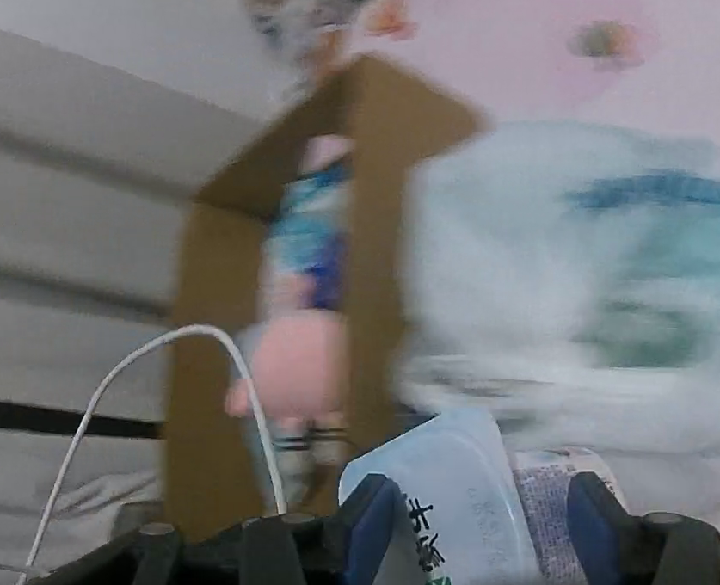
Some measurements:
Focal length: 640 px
**closer to camera: the spot at pixel 448,483 or the spot at pixel 39,101?**
the spot at pixel 448,483

**I want to know how far the spot at pixel 451,341 is from the camera.**
11.1 inches

**Figure out the depth difference between the spot at pixel 152,58 and the closer spot at pixel 518,35**
47.5 inches

**Which is farther out, the spot at pixel 136,90 or the spot at pixel 503,155?**
the spot at pixel 136,90

**Quick check: how far is the spot at pixel 448,483 from the spot at pixel 451,341?**
5.9 inches

